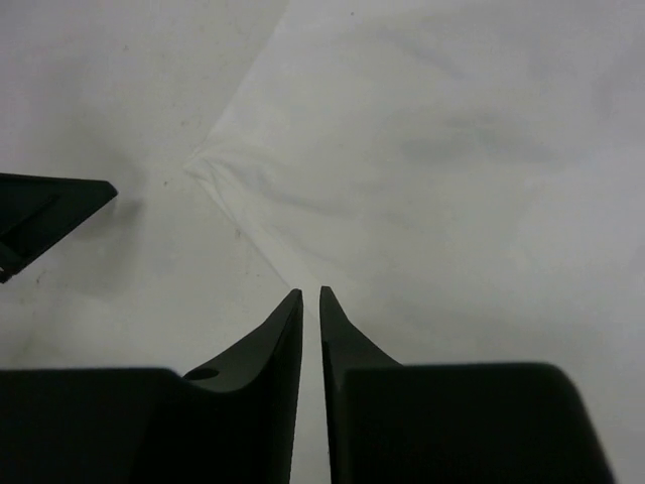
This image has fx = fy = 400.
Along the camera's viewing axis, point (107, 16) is 35.9 cm out.
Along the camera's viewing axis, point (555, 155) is 18.5 cm out.
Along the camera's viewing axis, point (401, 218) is 22.1 cm out.
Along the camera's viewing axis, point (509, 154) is 19.5 cm out.
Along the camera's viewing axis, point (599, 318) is 17.6 cm out.
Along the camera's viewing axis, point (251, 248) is 27.2 cm out.
